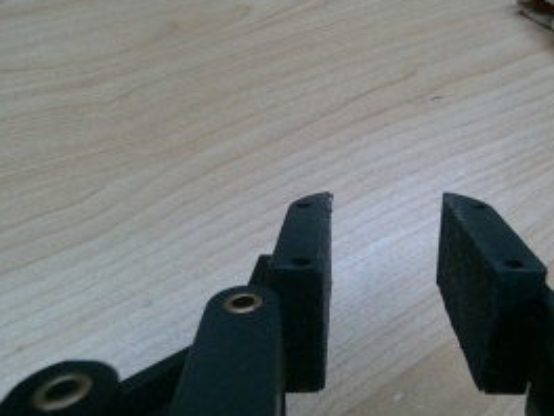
Out of the spot at pixel x=185, y=129 and the spot at pixel x=548, y=303, the one further from the camera is the spot at pixel x=185, y=129.
The estimated depth of the spot at pixel x=406, y=234 from the camera is 17 centimeters.
The distance between the lens and the spot at pixel x=452, y=64 is 24 centimeters.
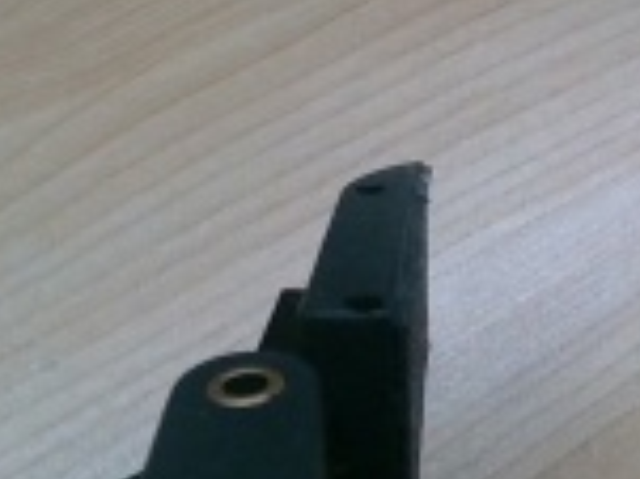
The estimated depth of the spot at pixel x=269, y=125 from the camera is 20 centimeters.
The distance between the lens and the spot at pixel x=103, y=281 is 18 centimeters.
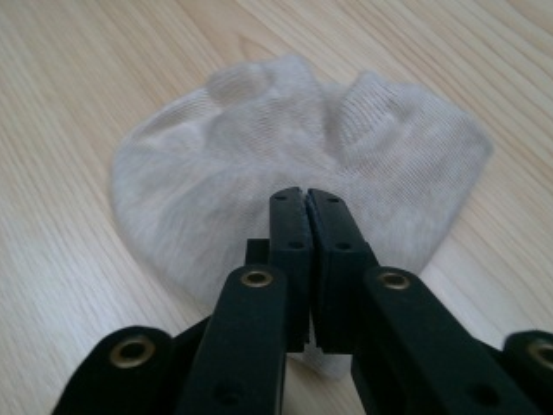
The estimated depth of the spot at pixel x=85, y=63 from the camera is 14 centimeters.
The distance between the lens and the spot at pixel x=215, y=369 is 5 centimeters.
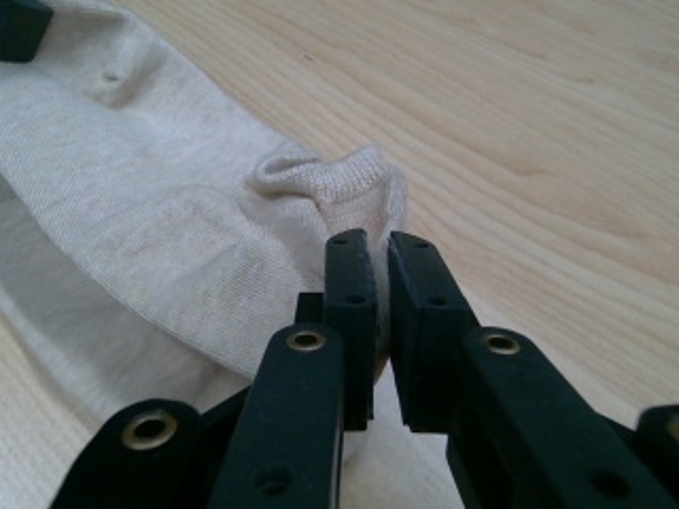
The estimated depth of the spot at pixel x=416, y=471 from the camera is 13 centimeters.
The distance between the lens and the spot at pixel x=385, y=88 is 24 centimeters.
